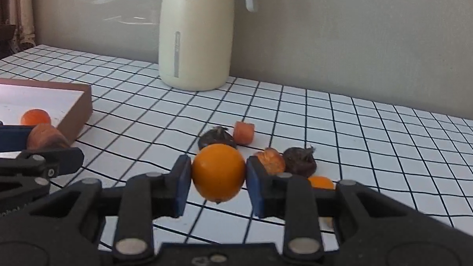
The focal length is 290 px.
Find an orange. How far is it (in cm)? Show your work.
Pixel: (218, 172)
Endpoints: (218, 144), (218, 202)
Size in pixels = 202 - 144 = 58 px
True size ≈ 2.9 cm
Distance = focal length * true size / size in pixels = 290 * 2.9 / 58 = 14.5 cm
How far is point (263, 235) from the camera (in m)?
0.241
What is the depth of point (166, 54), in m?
0.507
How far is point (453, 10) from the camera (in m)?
0.443
